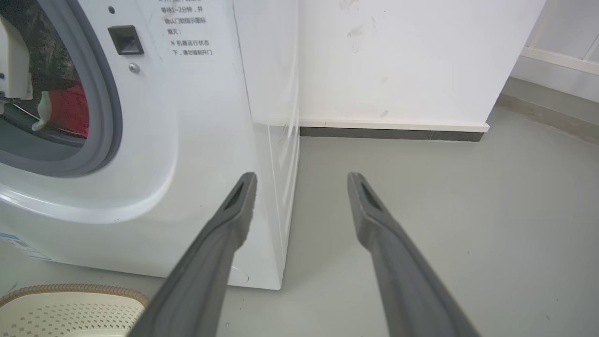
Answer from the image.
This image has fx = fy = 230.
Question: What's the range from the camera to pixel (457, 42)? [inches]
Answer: Approximately 25.7 in.

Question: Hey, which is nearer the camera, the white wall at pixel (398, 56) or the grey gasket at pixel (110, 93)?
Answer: The grey gasket.

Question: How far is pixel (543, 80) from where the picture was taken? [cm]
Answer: Approximately 105.3 cm.

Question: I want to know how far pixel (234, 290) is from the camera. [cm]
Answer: Approximately 49.1 cm.

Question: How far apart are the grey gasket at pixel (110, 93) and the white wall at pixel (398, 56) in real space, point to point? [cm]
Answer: Approximately 73.4 cm.

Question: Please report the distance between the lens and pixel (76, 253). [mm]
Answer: Approximately 450 mm.

